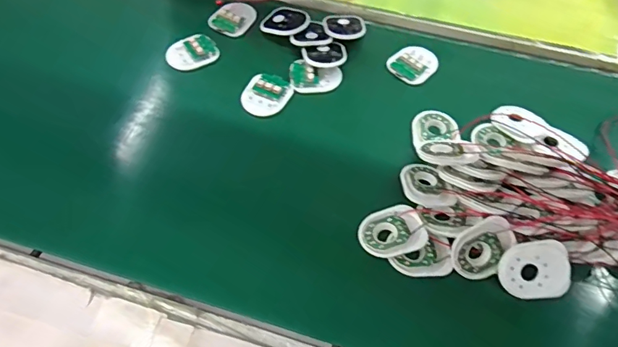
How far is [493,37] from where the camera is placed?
0.571 meters

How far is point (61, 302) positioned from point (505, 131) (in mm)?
449

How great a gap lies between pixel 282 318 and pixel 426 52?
34.9 cm

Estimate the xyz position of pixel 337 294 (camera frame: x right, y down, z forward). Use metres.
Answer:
(0.028, 0.118, 0.444)

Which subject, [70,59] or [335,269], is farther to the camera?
[70,59]

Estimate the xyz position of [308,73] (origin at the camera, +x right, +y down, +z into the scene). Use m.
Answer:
(0.000, -0.114, 0.524)

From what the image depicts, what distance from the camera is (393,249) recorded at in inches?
16.03

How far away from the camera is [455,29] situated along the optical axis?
1.887ft

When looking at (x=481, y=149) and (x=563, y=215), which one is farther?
(x=481, y=149)

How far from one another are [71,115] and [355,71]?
1.162 meters

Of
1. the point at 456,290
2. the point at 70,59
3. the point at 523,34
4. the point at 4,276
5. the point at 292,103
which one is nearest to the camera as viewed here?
the point at 4,276

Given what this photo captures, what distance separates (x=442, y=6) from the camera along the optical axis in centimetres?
59.2

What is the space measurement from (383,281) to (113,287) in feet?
0.805

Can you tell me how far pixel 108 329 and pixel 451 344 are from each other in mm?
300

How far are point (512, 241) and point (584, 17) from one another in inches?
13.65

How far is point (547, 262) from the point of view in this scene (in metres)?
0.390

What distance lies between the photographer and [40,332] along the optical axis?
0.362 meters

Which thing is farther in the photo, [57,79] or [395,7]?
[57,79]

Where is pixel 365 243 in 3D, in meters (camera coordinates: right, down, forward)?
(0.051, 0.063, 0.411)

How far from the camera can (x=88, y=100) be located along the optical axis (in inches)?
55.12

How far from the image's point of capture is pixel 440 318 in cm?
43.3

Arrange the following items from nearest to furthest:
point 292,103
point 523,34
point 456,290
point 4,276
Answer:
point 4,276 → point 456,290 → point 292,103 → point 523,34

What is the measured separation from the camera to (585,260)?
0.400 metres
